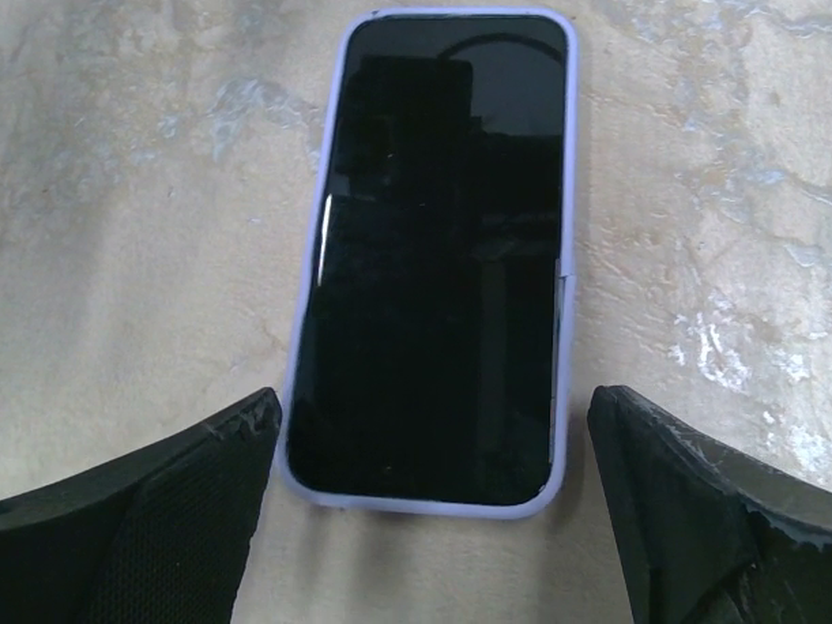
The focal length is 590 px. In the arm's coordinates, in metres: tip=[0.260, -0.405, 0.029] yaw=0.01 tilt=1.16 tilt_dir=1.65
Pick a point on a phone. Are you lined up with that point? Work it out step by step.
Phone: at (426, 378)
Going straight down, the gripper lands at: (452, 406)
Gap right in the picture ≈ -0.007 m
Gap up in the picture ≈ 0.007 m
Picture right, in the arm's axes = (cos(yaw), sin(yaw)) = (cos(0.01), sin(0.01)) = (1.000, 0.010)
Picture up, in the arm's axes = (-sin(yaw), cos(yaw)) = (-0.010, 1.000)
Move = gap right × picture right + gap up × picture up = -0.007 × (1.000, 0.010) + 0.007 × (-0.010, 1.000) = (-0.007, 0.007) m
New position = tip + move = (0.260, -0.405) + (-0.007, 0.007) = (0.253, -0.398) m
Length of the move = √((-0.007)² + 0.007²) = 0.010 m
Lined up (within 0.02 m)? 0.010 < 0.02, so yes
